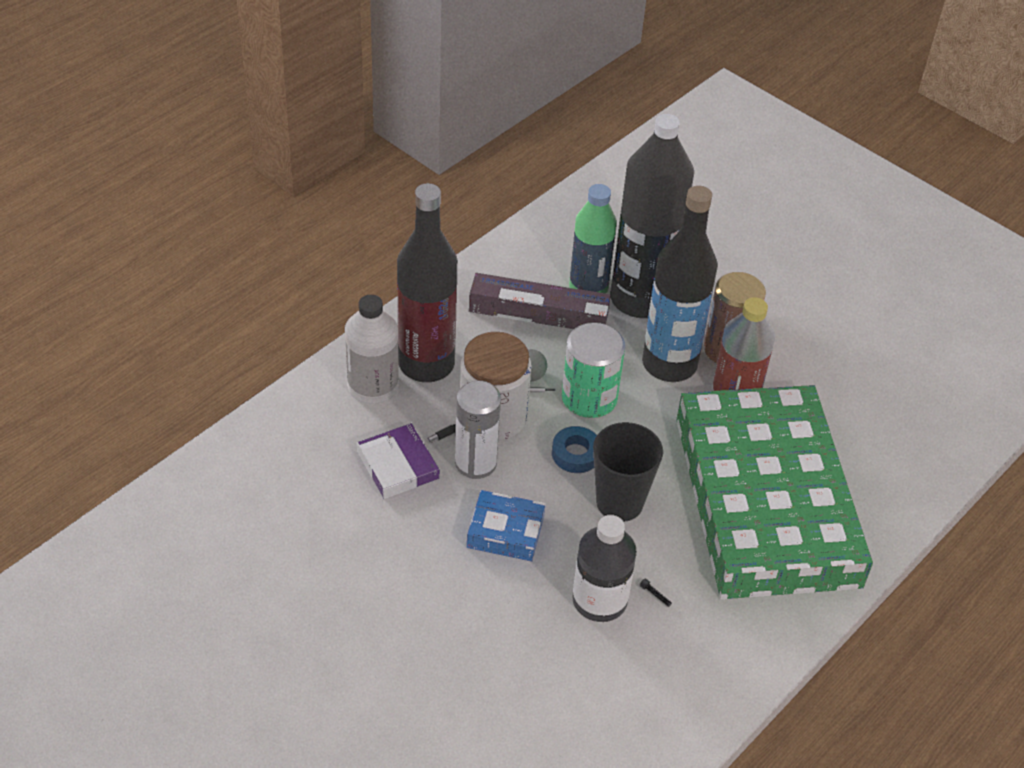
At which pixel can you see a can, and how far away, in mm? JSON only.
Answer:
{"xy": [593, 370], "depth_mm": 1991}

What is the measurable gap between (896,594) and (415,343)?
1250 millimetres

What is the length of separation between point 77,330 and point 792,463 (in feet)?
5.796

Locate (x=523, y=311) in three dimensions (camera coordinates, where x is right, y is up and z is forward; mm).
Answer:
(16, 99, 2161)

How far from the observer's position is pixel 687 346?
2.064 meters

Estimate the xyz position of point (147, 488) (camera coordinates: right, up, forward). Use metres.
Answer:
(-0.450, -0.129, 1.958)

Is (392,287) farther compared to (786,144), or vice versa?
(392,287)

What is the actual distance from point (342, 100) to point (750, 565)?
1906 millimetres

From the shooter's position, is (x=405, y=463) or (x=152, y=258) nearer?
(x=405, y=463)

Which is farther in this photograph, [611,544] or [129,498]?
[129,498]

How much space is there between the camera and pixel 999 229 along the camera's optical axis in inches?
92.31

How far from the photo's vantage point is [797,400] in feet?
6.657

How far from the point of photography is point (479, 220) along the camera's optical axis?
11.430 ft

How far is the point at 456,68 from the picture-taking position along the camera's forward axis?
3.395 metres

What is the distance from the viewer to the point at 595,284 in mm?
2187

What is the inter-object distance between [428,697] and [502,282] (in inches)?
24.87

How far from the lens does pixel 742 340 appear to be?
1992mm

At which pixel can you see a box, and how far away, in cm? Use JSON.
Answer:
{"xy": [506, 525], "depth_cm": 191.0}

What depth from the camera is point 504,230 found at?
2.295 meters
